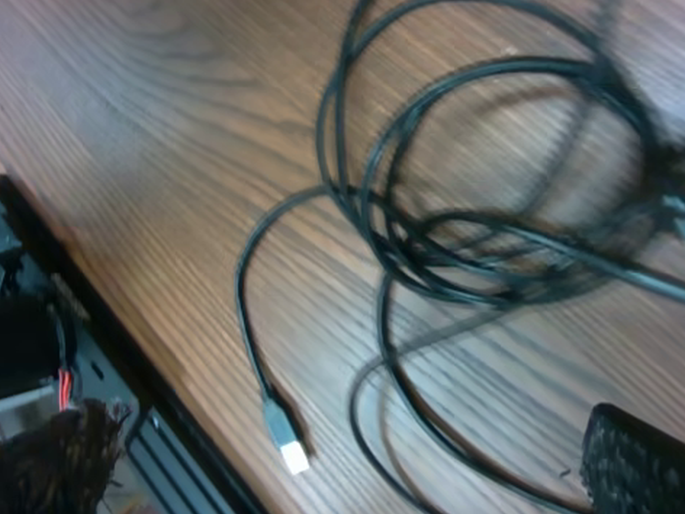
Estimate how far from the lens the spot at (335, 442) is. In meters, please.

About 0.261 meters.

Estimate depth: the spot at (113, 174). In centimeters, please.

About 33.2 centimeters.

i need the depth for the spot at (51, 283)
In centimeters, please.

About 33.8 centimeters.

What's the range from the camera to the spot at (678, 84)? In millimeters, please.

About 163 millimeters.

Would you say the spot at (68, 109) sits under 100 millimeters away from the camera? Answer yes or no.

No.

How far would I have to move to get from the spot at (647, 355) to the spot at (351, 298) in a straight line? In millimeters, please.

About 133 millimeters.

